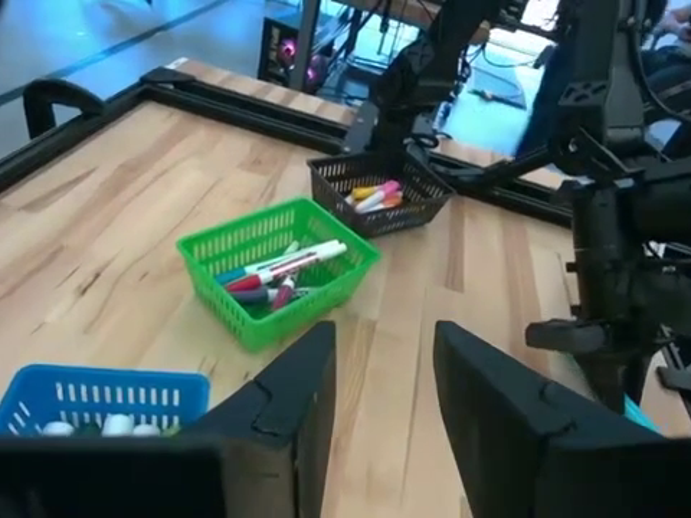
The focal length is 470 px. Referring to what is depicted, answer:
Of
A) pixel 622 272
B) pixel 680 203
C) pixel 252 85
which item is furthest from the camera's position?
pixel 252 85

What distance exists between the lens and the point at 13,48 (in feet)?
8.610

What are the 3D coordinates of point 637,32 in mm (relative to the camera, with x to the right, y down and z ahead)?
(240, -187, 381)

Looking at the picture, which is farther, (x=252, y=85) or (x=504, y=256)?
(x=252, y=85)

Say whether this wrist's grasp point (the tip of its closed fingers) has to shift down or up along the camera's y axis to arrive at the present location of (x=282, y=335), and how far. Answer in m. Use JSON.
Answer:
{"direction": "down", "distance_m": 0.048}

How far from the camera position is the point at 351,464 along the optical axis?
0.338 metres

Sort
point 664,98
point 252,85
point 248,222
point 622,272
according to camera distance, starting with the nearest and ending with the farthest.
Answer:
point 622,272 → point 248,222 → point 664,98 → point 252,85

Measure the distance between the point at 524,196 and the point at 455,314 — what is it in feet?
0.969

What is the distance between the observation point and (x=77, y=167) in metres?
0.530

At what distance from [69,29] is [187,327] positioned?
342.6cm

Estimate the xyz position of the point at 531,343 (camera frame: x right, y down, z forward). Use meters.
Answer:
(0.157, 0.071, 0.392)

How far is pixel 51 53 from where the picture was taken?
266.7cm

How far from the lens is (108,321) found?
38.5 centimetres

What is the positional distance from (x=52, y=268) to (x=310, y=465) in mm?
430

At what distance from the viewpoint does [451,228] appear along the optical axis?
607mm

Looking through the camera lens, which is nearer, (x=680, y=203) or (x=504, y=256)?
(x=680, y=203)

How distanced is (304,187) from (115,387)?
368mm

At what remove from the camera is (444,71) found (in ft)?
1.888

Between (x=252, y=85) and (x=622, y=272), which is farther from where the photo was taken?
(x=252, y=85)

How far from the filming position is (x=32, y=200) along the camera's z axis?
18.60 inches

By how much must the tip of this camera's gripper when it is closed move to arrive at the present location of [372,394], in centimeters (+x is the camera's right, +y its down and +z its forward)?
(1.2, 9.3, 27.8)

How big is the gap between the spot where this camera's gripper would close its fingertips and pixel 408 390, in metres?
0.307

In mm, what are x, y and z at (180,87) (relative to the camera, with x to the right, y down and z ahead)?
(-252, -263, 713)

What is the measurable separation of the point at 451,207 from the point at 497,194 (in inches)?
3.22

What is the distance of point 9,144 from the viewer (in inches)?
76.53

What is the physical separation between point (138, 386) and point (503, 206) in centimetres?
54.8

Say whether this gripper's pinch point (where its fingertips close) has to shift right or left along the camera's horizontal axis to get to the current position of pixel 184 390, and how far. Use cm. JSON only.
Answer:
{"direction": "left", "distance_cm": 11.4}
